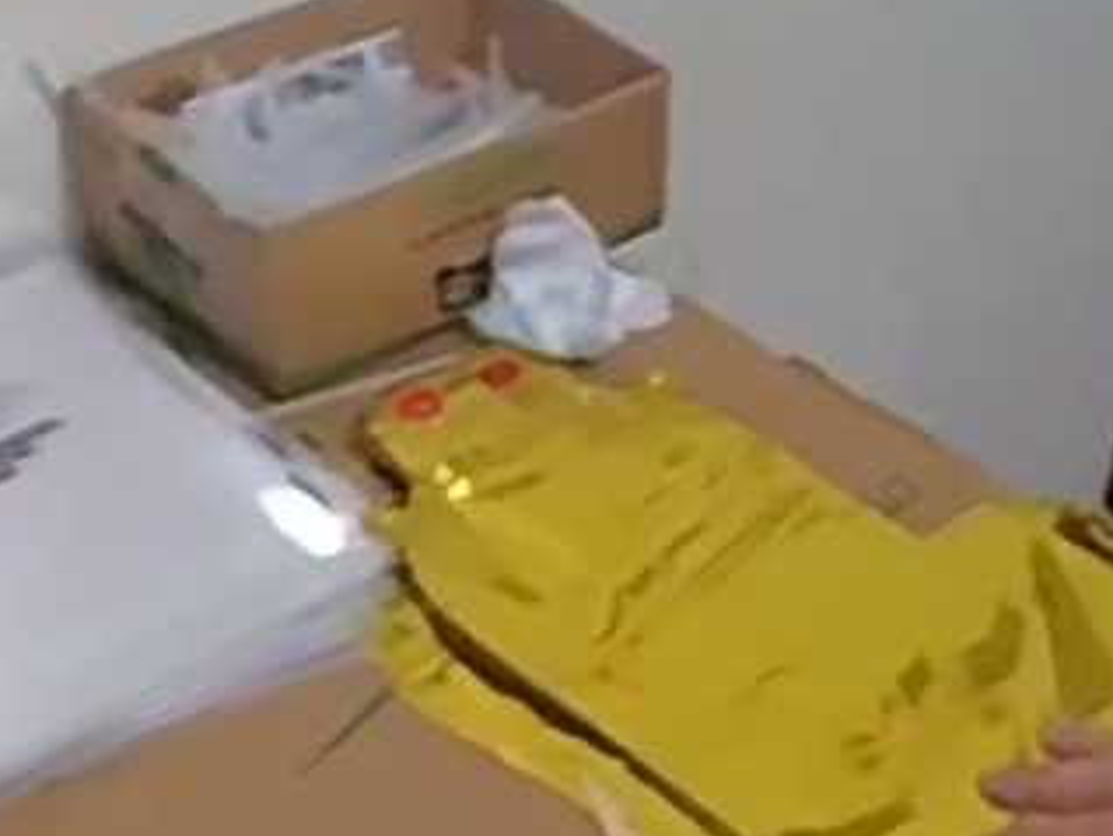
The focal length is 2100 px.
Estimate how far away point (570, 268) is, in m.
0.724
